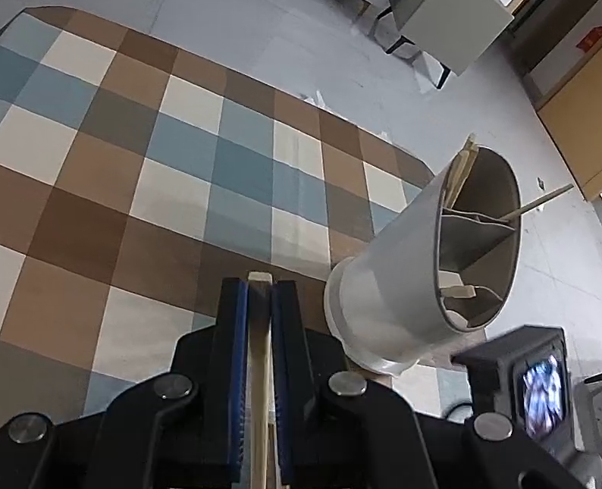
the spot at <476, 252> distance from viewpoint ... 0.369 meters.
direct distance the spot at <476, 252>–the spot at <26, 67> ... 0.420 meters.
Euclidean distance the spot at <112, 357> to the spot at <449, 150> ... 1.528 meters.
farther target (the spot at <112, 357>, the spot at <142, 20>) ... The spot at <142, 20>.
